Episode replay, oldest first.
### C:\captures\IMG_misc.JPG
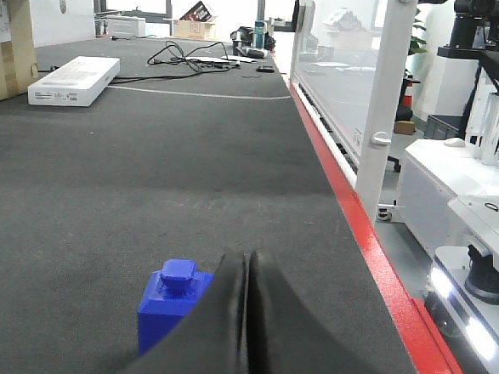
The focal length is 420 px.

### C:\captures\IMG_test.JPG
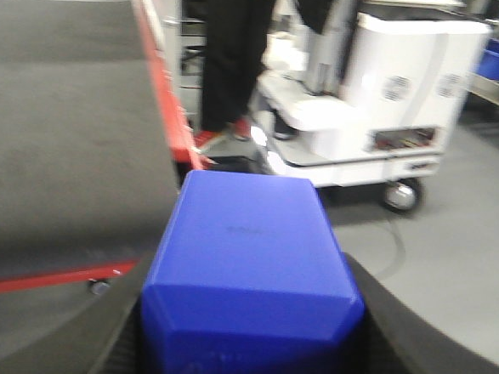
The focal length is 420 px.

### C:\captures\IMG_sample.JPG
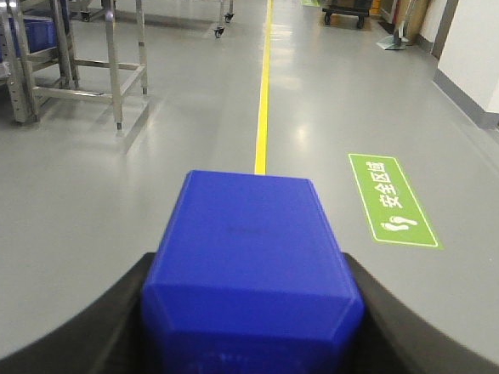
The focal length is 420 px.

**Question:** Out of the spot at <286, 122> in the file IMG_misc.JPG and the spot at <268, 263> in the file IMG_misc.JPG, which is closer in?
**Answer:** the spot at <268, 263> in the file IMG_misc.JPG

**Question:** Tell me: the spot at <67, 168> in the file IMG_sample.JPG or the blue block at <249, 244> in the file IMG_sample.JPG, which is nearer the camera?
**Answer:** the blue block at <249, 244> in the file IMG_sample.JPG

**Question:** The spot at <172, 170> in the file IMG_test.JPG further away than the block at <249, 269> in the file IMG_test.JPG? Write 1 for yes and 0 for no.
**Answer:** 1

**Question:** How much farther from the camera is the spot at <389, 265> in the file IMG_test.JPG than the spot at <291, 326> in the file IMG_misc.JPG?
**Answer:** 1554 mm

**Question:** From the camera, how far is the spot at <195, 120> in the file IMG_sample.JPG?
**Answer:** approximately 2565 mm

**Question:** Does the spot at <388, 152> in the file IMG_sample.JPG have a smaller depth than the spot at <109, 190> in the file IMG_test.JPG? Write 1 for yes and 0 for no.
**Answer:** 0

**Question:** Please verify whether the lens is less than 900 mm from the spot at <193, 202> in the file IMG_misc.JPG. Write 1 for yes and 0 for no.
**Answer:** 1

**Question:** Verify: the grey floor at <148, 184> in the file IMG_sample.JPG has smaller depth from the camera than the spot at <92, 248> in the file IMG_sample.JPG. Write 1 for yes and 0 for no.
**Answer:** 0

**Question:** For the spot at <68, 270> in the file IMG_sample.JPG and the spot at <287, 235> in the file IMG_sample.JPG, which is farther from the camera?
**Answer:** the spot at <68, 270> in the file IMG_sample.JPG

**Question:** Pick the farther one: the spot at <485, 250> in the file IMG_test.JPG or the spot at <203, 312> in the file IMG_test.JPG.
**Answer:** the spot at <485, 250> in the file IMG_test.JPG

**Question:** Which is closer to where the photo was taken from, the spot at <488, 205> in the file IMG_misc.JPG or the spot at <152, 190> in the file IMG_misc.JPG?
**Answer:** the spot at <152, 190> in the file IMG_misc.JPG

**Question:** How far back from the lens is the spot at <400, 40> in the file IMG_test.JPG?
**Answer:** approximately 1400 mm

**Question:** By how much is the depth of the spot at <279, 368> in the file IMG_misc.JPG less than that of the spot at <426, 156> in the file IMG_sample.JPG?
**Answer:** 2366 mm

